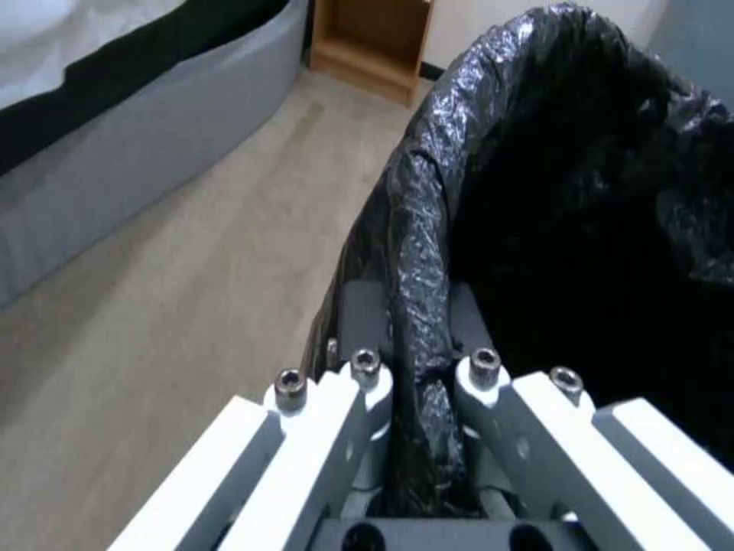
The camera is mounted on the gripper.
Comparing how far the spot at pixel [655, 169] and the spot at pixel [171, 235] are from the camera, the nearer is the spot at pixel [655, 169].
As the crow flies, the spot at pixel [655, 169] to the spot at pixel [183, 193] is 84.8 cm.
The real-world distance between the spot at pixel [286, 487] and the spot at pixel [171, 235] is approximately 77.9 cm.
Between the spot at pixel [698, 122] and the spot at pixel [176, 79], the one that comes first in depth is the spot at pixel [698, 122].
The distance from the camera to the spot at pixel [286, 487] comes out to 6.4 cm.
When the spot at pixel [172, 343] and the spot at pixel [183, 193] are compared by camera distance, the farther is the spot at pixel [183, 193].
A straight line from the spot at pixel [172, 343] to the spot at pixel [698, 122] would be 64.9 cm long.
